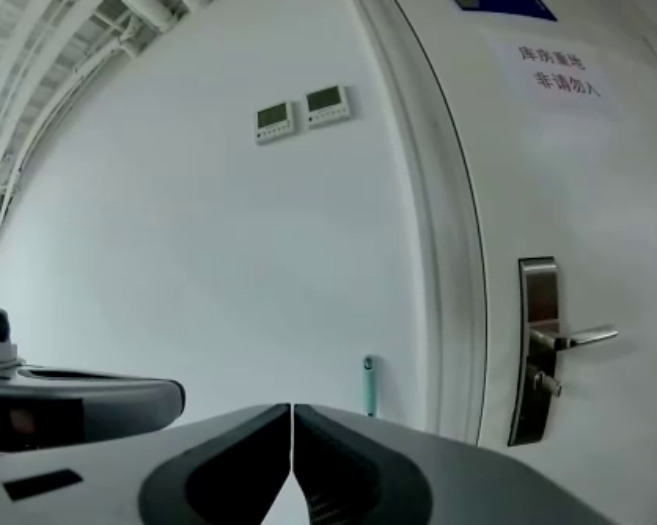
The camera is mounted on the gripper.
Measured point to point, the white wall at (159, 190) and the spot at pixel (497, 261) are 79.4 centimeters apart.
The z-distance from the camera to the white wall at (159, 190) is 54.7 centimeters.
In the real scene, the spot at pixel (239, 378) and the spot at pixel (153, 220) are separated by 48.1 centimeters, point to point.
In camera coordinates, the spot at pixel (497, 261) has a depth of 36.7 centimeters.
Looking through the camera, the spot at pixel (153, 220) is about 54.6 centimeters away.
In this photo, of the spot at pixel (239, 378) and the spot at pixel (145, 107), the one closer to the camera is the spot at pixel (239, 378).
